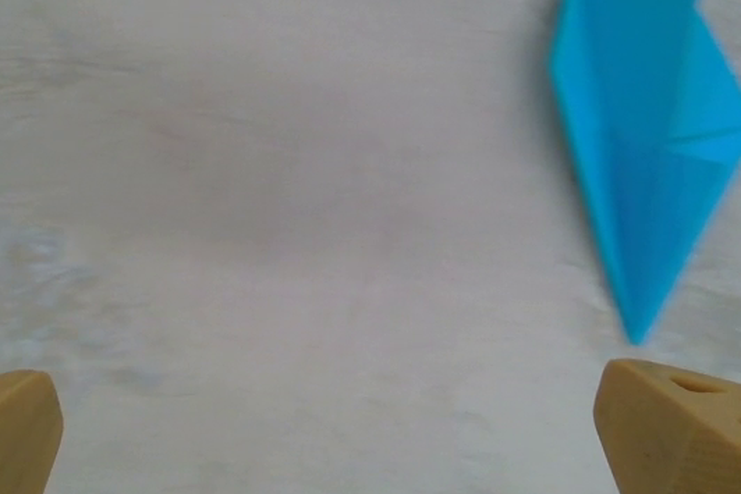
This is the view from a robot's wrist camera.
Q: How far forward must the end effector still travel before its fingertips draw level with the paper plane at column 659, row 118? In cm, please. Tell me briefly.
A: 19.5 centimetres ahead.
Q: Left/right offset of the paper plane at column 659, row 118 with respect to the end effector? In cm, please. Tell me briefly.
A: Looks like 17.3 centimetres right.
